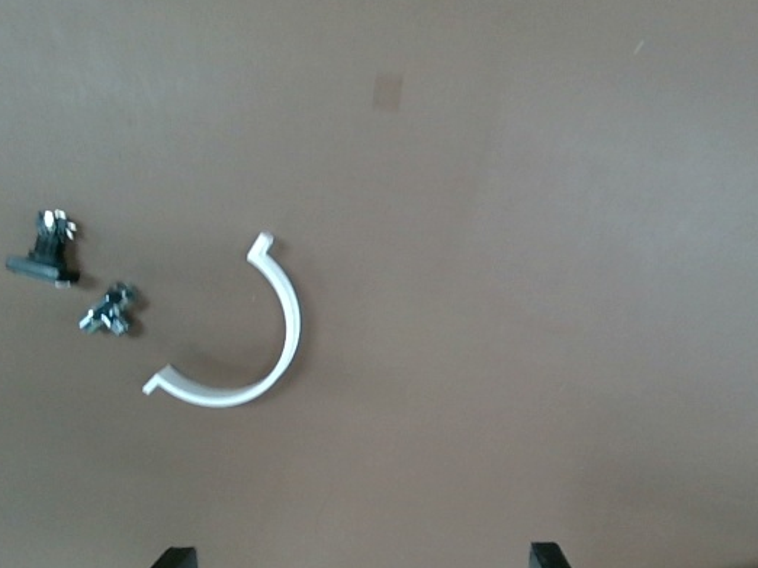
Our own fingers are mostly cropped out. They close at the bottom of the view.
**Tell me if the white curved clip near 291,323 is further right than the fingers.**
no

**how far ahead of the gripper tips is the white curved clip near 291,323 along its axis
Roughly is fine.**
About 37 cm, forward only.

